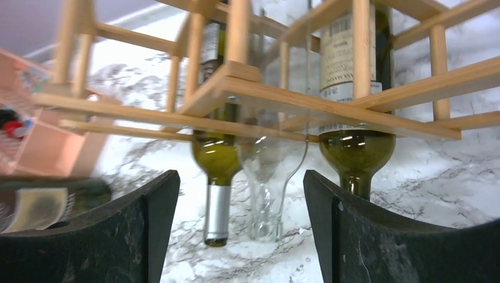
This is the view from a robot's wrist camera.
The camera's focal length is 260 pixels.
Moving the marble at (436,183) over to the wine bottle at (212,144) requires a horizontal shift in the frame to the left.
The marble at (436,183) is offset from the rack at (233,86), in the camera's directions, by 23.1 centimetres to the right, 7.8 centimetres down and 16.2 centimetres forward.
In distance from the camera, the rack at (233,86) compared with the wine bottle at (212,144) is closer.
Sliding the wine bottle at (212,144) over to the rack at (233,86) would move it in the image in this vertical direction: up.
